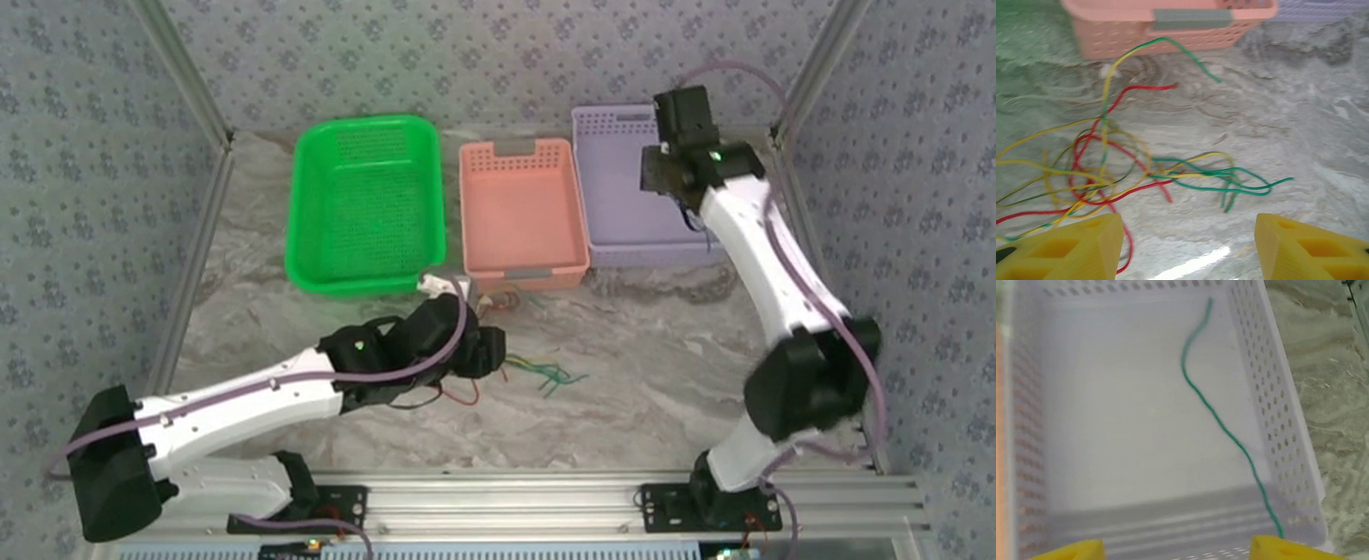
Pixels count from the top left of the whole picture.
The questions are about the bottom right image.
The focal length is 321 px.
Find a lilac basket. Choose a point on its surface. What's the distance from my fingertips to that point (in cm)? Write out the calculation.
Where the fingertips would meet: pixel (1177, 552), depth ~ 9.3 cm
Lilac basket: pixel (1281, 431), depth ~ 31.5 cm
Ahead = object depth - fingertip depth = 31.5 - 9.3 = 22.2 cm
Right of the fingertips ~ 10.5 cm
Down from the fingertips ~ -3.5 cm
Straight-line distance = sqrt(ahead**2 + right**2 + down**2) = sqrt(22.2**2 + 10.5**2 + (-3.5)**2) = 24.8 cm
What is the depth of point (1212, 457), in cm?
35.2
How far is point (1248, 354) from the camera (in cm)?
37.7
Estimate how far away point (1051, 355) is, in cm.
37.1
